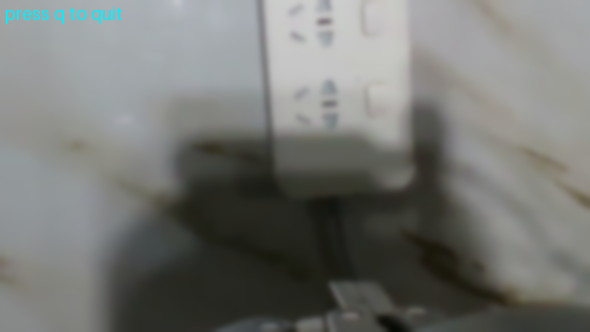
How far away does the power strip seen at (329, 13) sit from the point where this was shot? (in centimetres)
38.8 centimeters from the camera.

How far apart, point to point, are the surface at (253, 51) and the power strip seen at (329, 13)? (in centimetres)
~5.0 centimeters

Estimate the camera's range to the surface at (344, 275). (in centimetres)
44.6 centimeters.

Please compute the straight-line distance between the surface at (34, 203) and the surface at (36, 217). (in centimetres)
Just about 0.8 centimeters.

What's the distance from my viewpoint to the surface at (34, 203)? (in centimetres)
Around 41.3 centimeters.

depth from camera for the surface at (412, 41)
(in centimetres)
It's about 42.6 centimeters away.

